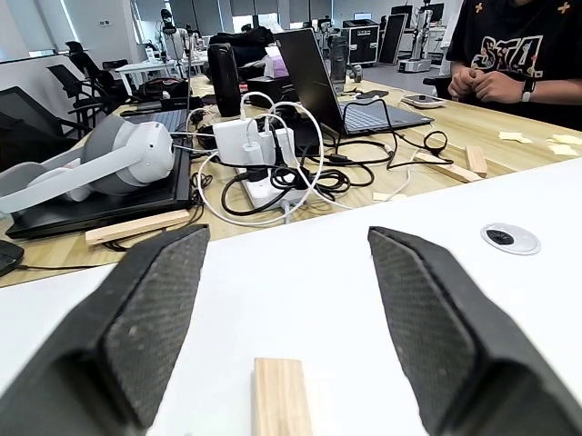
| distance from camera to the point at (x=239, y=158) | 461 mm. |
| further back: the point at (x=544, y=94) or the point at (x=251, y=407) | The point at (x=544, y=94). |
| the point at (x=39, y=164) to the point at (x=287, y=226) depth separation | 94 mm. |
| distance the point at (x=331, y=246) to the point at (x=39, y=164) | 470 mm. |
